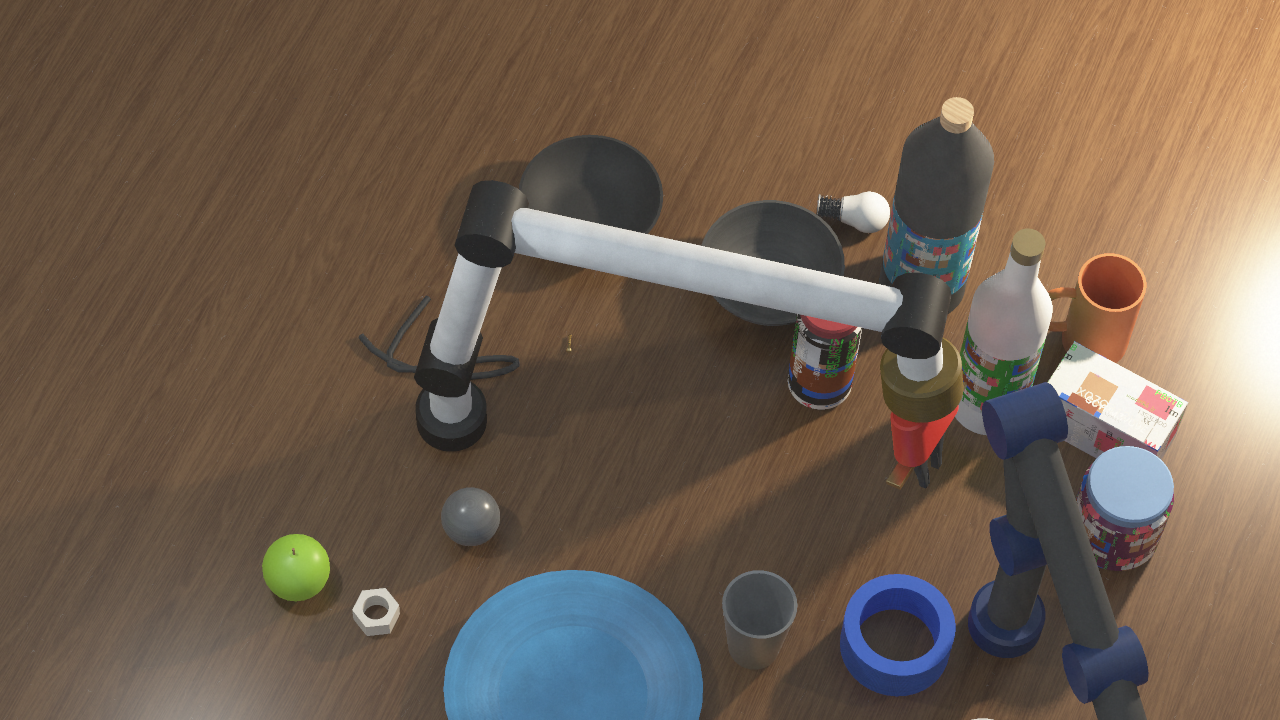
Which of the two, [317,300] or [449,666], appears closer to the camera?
[449,666]

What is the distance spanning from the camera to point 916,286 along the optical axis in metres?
2.75

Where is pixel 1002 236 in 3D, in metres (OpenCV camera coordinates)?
(0.372, -0.127, 3.219)

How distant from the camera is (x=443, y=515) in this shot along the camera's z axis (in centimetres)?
299.8

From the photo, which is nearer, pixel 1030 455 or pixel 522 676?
pixel 1030 455

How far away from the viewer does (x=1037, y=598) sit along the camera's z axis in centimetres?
297.8

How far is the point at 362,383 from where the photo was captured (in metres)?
3.11

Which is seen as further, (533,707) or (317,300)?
(317,300)

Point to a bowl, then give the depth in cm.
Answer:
[595,183], 323.2 cm

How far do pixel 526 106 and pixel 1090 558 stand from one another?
0.86 m

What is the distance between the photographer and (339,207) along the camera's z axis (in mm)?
3214

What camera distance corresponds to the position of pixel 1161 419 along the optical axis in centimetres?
303.5

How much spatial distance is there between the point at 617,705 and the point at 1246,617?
613 mm

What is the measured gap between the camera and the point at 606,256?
274.1 cm

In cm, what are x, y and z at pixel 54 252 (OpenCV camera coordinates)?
(-59.4, -10.9, 317.7)

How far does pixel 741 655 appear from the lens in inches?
115.87

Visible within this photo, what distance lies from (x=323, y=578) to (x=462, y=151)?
525mm

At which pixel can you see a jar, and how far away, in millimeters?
(822, 361), 3023 millimeters

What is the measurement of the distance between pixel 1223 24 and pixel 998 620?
785 mm
